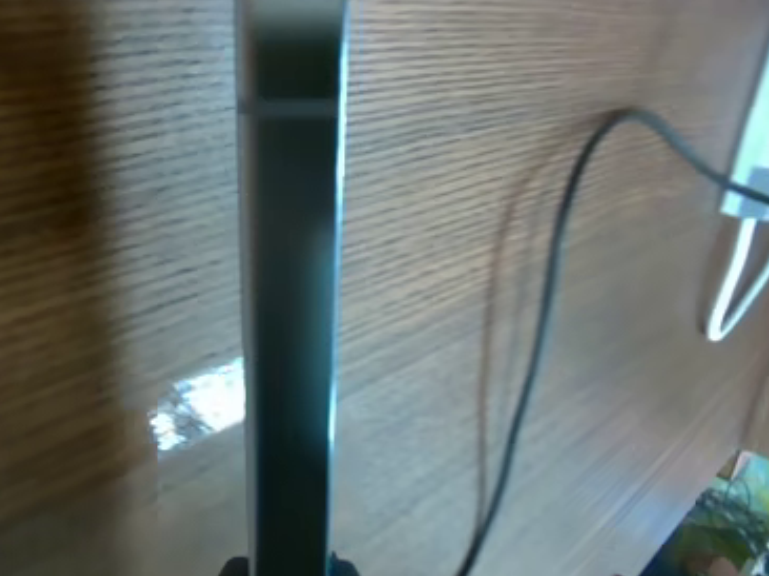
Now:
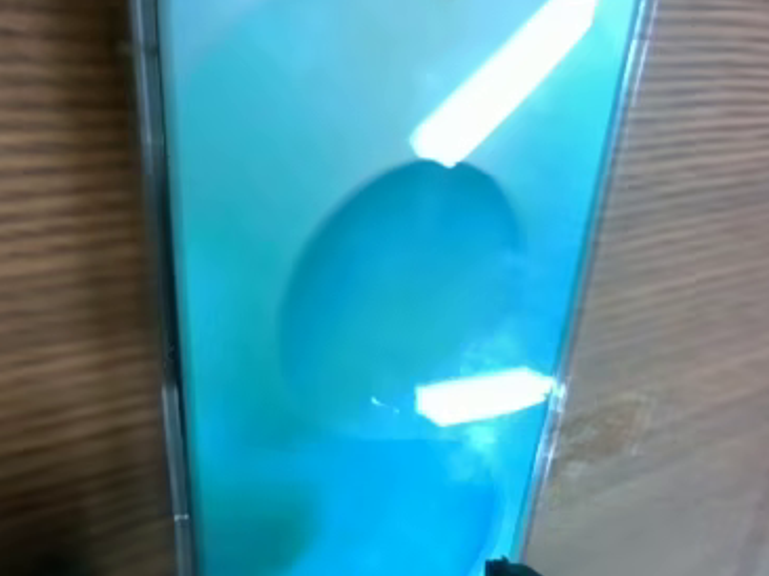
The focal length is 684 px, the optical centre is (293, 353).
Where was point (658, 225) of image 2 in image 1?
hidden
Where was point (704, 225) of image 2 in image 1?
hidden
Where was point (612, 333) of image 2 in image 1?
hidden
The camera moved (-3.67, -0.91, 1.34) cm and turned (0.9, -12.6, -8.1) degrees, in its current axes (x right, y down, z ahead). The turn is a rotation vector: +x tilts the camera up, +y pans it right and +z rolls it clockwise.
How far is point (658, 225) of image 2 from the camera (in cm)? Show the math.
In image 1: hidden, so can't triangulate
Estimated depth ≈ 13.1 cm
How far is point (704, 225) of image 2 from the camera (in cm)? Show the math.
In image 1: hidden, so can't triangulate
Estimated depth ≈ 13.8 cm
